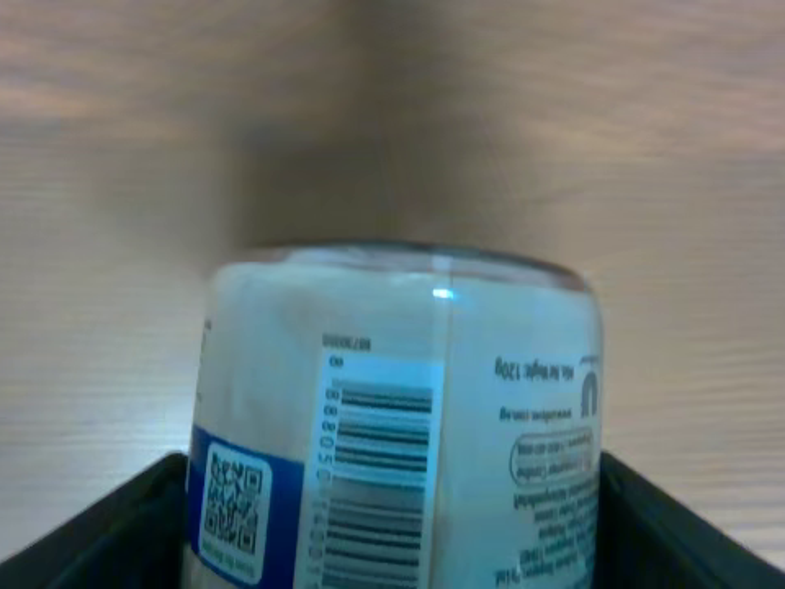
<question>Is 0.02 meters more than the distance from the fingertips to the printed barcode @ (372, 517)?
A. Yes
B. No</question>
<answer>B</answer>
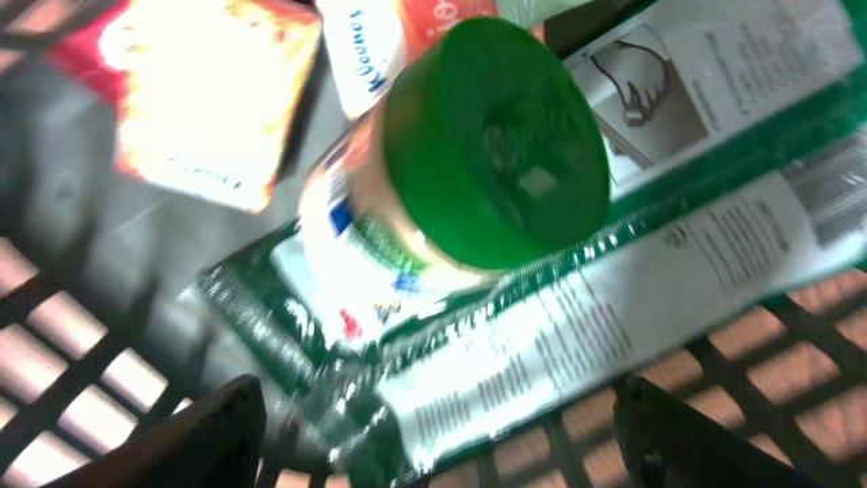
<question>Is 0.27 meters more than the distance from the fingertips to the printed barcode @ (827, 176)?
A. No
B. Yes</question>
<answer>B</answer>
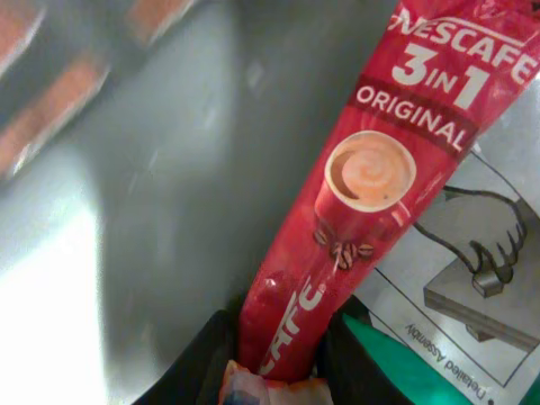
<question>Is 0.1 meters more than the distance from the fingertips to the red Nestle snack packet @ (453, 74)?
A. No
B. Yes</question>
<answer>B</answer>
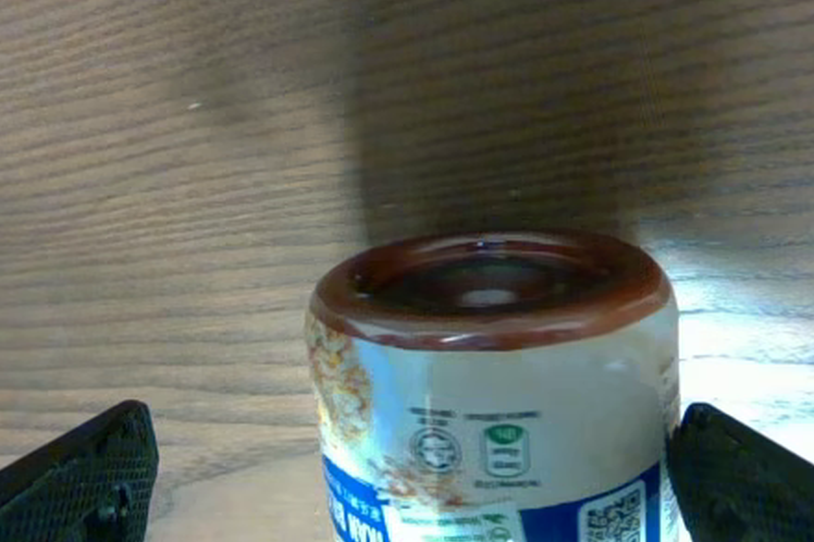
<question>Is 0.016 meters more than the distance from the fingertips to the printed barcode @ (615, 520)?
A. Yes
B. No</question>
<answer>B</answer>
